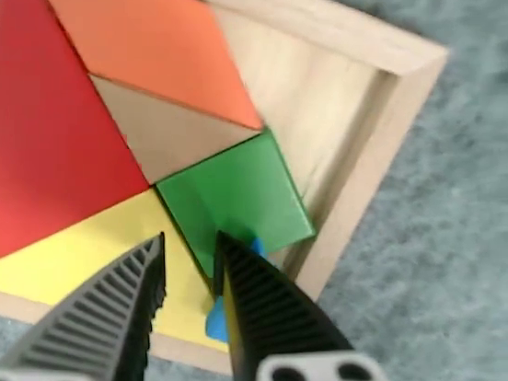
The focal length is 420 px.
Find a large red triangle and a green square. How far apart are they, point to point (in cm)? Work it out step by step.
Large red triangle: pixel (32, 142), depth ~ 10.1 cm
Green square: pixel (238, 197), depth ~ 10.8 cm
Gap across the image ~ 5.2 cm
Depth gap = 10.8 - 10.1 = 0.7 cm
Distance = sqrt(gap across the image**2 + depth gap**2) = sqrt(5.2**2 + 0.7**2) = 5.2 cm
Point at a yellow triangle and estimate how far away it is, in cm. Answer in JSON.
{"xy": [78, 252], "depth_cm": 11.6}
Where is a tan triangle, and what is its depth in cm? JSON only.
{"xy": [161, 133], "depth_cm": 10.1}
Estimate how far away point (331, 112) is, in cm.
10.0
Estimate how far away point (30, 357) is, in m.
0.08
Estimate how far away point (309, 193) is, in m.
0.11
